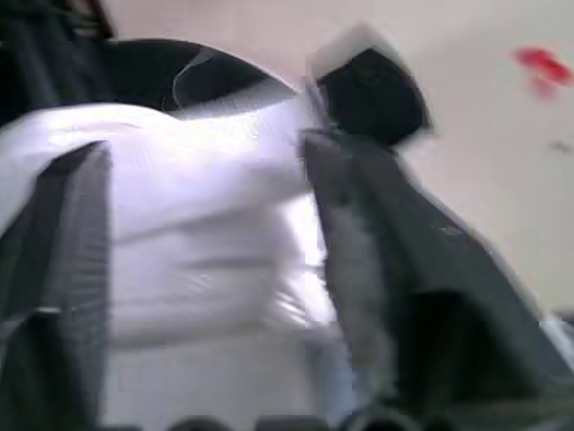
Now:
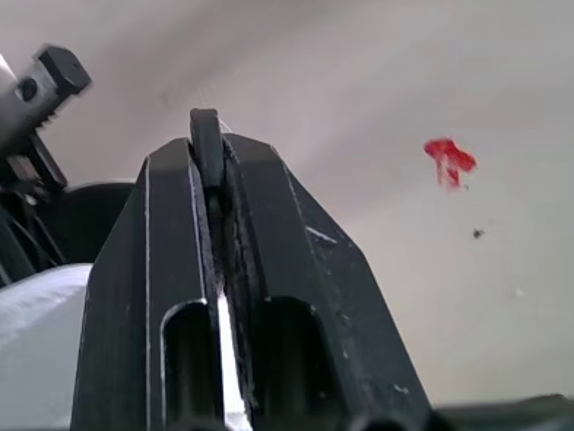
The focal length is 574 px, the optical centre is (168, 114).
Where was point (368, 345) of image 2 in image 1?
on the gripper
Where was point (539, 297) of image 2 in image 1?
out of view
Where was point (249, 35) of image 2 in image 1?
out of view
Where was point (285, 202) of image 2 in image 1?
on the gripper
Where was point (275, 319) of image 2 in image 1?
on the gripper
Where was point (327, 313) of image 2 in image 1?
on the gripper
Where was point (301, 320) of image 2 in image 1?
on the gripper
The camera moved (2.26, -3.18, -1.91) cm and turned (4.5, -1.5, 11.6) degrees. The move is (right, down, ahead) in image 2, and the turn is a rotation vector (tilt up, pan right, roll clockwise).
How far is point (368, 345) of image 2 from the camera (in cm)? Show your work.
In image 1: it moves with the camera, so can't triangulate
Depth by eye ≈ 5.9 cm
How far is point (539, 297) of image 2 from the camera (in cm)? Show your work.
In image 1: out of view, so can't triangulate
Depth by eye ≈ 13.6 cm
